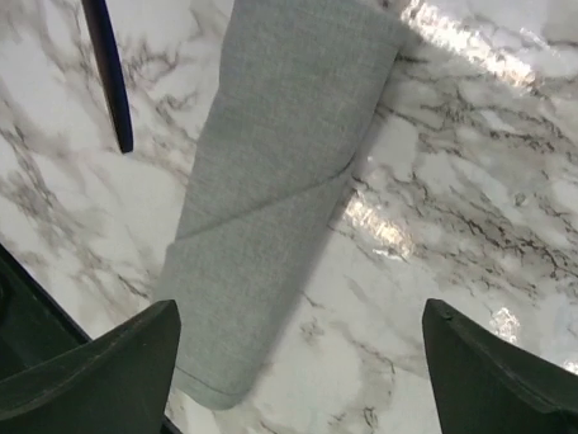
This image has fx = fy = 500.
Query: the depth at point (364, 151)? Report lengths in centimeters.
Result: approximately 27.0 centimeters
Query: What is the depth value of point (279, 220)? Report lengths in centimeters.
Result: approximately 27.1 centimeters
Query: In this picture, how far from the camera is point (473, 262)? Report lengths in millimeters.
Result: approximately 248 millimeters
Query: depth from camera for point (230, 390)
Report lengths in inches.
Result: approximately 12.3 inches
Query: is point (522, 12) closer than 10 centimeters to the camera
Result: no
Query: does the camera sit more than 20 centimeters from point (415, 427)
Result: yes
